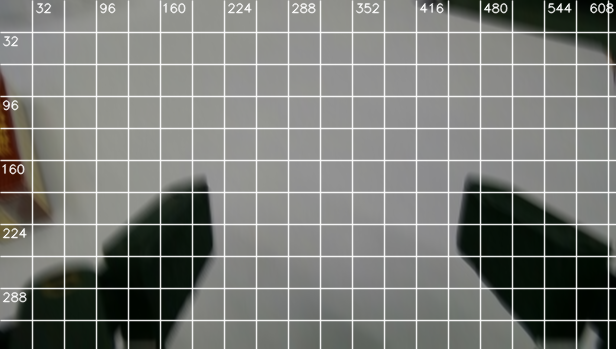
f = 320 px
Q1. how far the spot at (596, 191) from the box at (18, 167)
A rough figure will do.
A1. 12 in.

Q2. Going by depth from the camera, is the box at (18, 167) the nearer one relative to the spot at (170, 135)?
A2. Yes.

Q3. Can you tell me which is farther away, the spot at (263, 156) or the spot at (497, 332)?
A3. The spot at (263, 156).

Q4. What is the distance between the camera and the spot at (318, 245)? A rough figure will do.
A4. 6 in.

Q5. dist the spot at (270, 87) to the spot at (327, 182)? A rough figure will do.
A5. 4 in.

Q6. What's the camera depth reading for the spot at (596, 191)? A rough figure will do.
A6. 7 in.

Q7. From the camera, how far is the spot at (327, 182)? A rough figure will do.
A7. 7 in.

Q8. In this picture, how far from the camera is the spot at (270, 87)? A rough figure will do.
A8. 10 in.

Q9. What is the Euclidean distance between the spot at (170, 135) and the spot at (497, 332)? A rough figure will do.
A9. 8 in.

